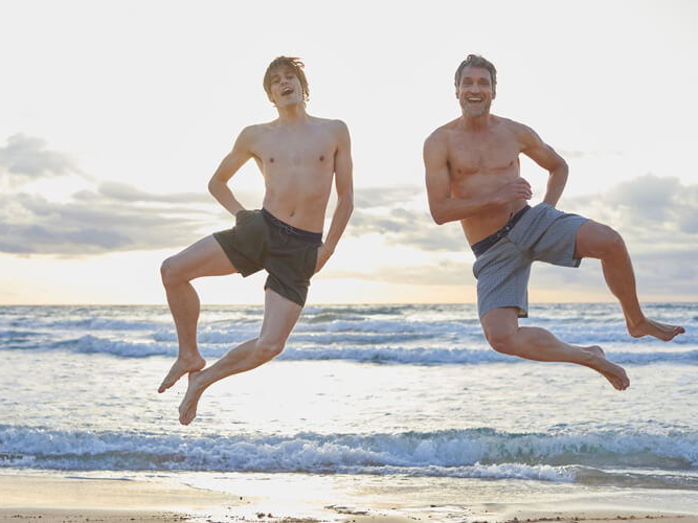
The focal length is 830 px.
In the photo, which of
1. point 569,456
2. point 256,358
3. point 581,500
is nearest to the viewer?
point 256,358

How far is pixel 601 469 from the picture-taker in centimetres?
1080

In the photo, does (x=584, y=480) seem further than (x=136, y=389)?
No

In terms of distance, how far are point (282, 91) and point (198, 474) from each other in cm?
622

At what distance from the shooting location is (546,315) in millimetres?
42793

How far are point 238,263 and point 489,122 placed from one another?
2.13 meters

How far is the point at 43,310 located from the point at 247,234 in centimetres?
5989

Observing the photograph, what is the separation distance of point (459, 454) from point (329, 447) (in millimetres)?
1822

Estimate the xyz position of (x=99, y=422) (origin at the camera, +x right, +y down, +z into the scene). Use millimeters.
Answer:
(-3912, 2523, 13117)

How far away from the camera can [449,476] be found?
10.6 m

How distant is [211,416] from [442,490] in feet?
16.7

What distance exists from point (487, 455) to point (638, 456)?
6.72ft

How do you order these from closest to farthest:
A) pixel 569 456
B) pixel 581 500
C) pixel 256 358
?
pixel 256 358, pixel 581 500, pixel 569 456

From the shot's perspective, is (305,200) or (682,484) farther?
(682,484)

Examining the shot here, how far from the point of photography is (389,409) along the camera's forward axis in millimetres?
14366

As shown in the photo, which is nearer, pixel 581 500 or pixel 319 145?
pixel 319 145

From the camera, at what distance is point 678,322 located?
3747 centimetres

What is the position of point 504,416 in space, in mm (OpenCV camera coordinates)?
(2512, 2503, 13441)

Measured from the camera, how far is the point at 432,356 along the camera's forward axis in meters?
24.0

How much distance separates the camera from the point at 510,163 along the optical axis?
6.12 meters

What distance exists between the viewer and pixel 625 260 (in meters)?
5.76

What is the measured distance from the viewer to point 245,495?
929cm

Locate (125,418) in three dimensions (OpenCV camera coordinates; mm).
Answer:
(-3578, 2516, 13343)
